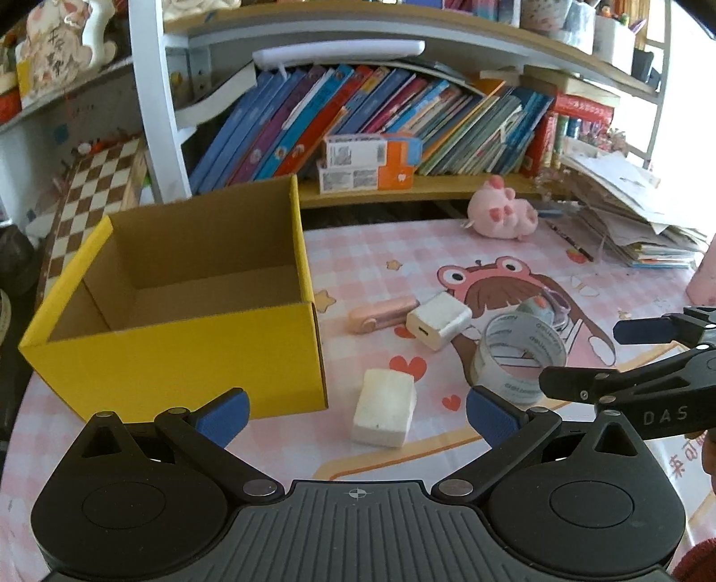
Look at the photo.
**Question:** Which is closer: the surface at (336, 120), the surface at (562, 429)?
**Answer:** surface at (562, 429)

**Question:** how far between the surface at (257, 89) and the surface at (462, 375)
I need it in cm. Number only.
**Answer:** 46.6

**Question:** which one is more distant the surface at (515, 165) or the surface at (149, 408)
**Answer:** surface at (515, 165)

**Question:** which is nearer, the surface at (462, 375) or the surface at (186, 238)
**Answer:** surface at (462, 375)

**Question:** Please tell me the depth of the surface at (257, 89) as seen from the camera. I need it in cm. Number only.
**Answer:** 39.8

